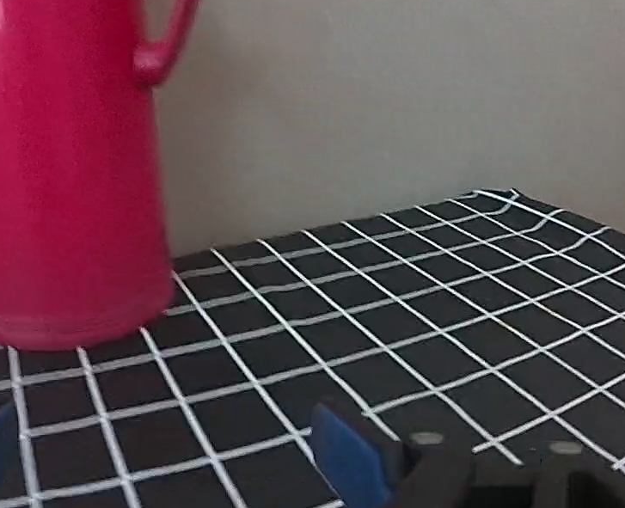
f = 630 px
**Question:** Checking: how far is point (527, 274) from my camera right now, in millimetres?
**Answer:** About 442mm

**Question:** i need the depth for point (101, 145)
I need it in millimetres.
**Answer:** About 329mm

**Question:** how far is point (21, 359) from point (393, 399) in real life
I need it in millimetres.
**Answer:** About 205mm

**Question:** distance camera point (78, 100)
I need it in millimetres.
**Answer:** About 314mm

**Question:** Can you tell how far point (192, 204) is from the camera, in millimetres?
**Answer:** About 490mm

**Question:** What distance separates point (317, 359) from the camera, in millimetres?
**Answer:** About 343mm

